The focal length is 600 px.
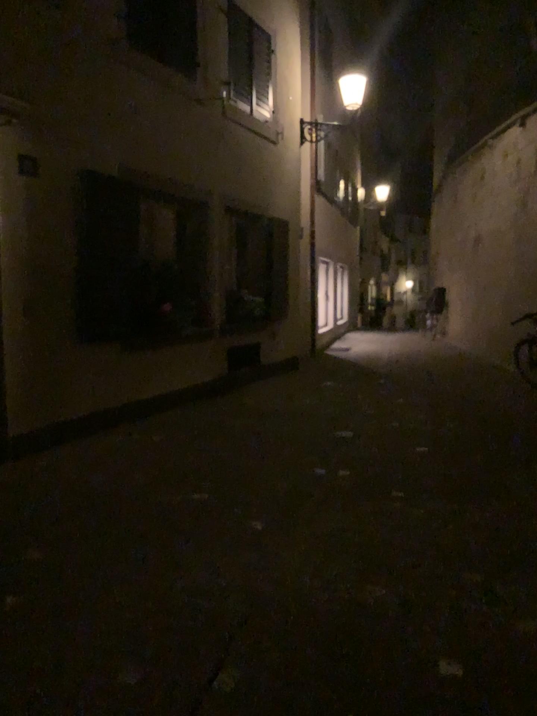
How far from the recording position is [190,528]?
143 inches

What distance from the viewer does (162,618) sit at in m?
2.72

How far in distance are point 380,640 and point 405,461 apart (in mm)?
2539

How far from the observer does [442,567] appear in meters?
3.15

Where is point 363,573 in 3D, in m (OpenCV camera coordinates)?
(0.50, 1.16, 3.12)

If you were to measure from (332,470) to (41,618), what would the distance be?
267 cm

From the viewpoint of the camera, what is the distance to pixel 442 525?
367cm

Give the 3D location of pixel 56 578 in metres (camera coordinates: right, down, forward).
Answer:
(-1.05, 1.14, 2.99)

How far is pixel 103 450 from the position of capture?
4930mm

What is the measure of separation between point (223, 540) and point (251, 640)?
0.97 m

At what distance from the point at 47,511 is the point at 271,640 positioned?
1827 millimetres

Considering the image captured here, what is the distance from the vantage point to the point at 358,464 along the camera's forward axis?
16.3 feet

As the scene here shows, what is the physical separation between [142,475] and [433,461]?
233 centimetres

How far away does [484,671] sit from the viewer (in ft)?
7.58

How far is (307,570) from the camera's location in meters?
3.17

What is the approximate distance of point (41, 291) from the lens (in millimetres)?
4949

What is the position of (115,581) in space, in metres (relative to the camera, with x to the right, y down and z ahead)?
(-0.76, 1.15, 2.99)
